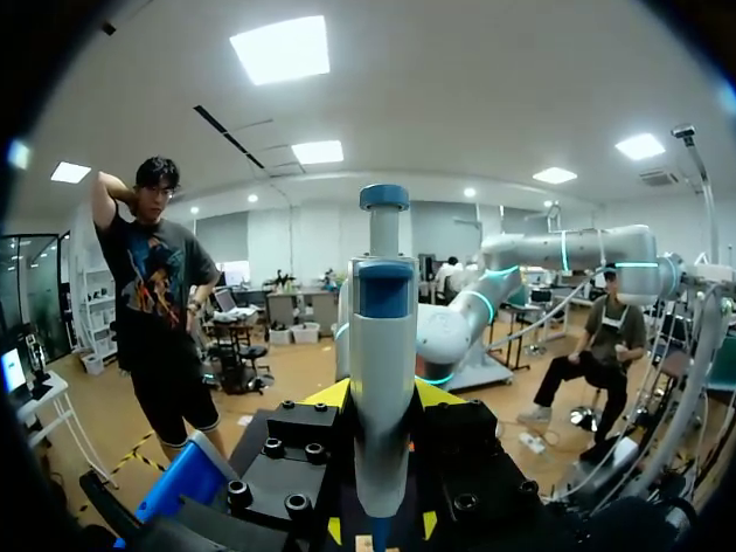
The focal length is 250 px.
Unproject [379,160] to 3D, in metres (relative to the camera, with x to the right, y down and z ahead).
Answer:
(0.145, -1.668, 3.319)

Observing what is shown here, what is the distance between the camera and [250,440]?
0.52 metres

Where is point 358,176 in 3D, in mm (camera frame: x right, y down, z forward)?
(-164, -1556, 3647)

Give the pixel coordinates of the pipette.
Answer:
[382,336]

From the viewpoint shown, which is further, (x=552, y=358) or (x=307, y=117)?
(x=552, y=358)

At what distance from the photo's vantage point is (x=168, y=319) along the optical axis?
2.496 feet

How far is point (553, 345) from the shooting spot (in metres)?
2.75

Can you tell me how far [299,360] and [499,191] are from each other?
15.021ft

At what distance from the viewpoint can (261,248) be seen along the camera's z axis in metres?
5.21

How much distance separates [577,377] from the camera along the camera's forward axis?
120.2 cm

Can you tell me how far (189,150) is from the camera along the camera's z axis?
2.02 metres

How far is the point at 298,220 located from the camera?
5249mm

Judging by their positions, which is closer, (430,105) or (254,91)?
(254,91)

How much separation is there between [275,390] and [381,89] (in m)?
2.93

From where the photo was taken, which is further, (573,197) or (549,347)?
(573,197)

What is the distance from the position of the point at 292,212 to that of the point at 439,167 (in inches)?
128.23

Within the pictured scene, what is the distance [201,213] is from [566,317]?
7398mm

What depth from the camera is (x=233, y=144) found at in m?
2.20
